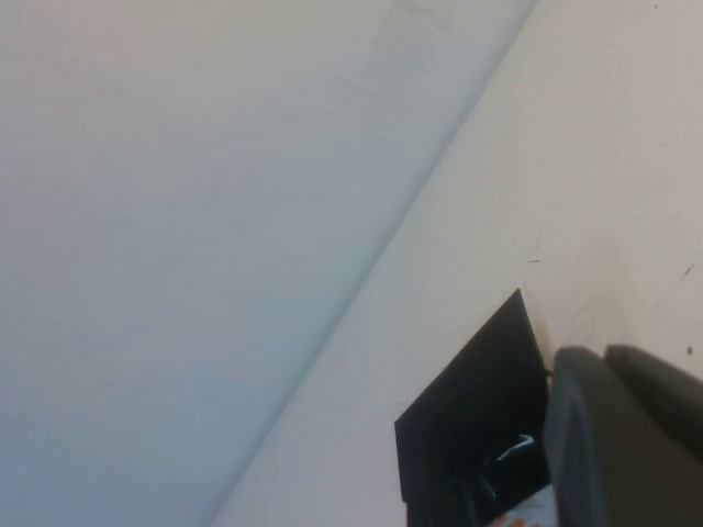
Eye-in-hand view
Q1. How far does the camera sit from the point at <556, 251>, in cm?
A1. 49.5

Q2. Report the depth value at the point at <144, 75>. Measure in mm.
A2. 708

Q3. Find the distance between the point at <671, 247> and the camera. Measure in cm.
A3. 38.1

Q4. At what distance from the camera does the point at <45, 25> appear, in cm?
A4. 67.6

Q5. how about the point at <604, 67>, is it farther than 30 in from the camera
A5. no

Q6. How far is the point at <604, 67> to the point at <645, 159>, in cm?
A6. 13.1

